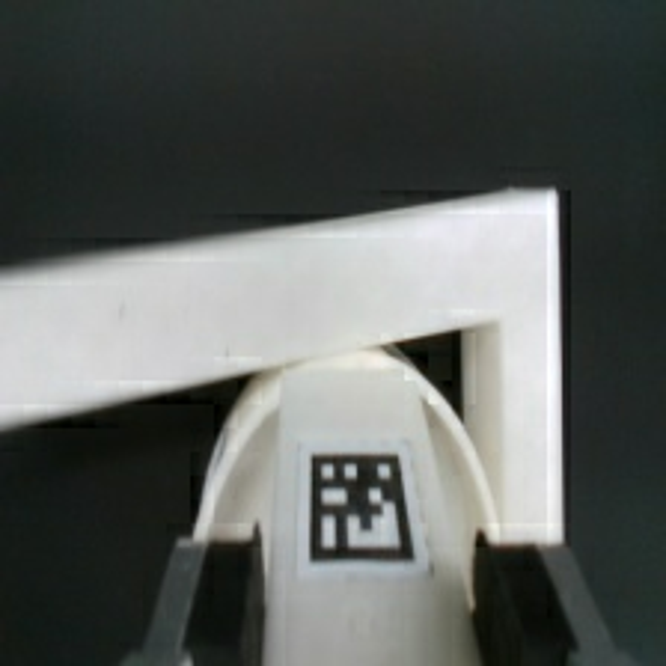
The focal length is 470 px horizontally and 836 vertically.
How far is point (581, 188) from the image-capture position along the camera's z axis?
17.6 centimetres

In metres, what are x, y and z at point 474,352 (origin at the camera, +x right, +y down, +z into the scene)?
(0.045, 0.005, 0.155)

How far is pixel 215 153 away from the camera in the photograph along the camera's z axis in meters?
0.15

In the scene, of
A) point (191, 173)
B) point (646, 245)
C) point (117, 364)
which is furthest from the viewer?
point (646, 245)

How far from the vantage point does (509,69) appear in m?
0.17

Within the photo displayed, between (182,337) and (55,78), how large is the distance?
0.07m

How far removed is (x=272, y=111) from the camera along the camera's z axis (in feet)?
0.51

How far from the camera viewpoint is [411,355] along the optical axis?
16.4cm

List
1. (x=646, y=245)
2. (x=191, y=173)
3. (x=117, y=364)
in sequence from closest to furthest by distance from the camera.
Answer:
(x=117, y=364) < (x=191, y=173) < (x=646, y=245)

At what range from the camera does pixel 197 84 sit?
0.15 m

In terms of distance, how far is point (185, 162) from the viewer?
153mm

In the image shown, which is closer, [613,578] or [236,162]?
[236,162]

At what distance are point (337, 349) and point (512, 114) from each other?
0.09m

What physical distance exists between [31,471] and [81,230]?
48 mm

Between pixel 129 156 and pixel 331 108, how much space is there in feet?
0.22

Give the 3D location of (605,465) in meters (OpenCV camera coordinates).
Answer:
(0.107, 0.031, 0.189)

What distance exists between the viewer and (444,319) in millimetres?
140

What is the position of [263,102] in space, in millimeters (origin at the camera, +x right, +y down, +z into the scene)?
(-25, -42, 155)

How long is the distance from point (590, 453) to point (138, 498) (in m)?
0.17

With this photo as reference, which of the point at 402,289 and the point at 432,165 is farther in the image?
the point at 432,165

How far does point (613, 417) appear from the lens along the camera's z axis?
18.8 centimetres

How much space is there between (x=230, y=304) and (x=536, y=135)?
11.6 cm
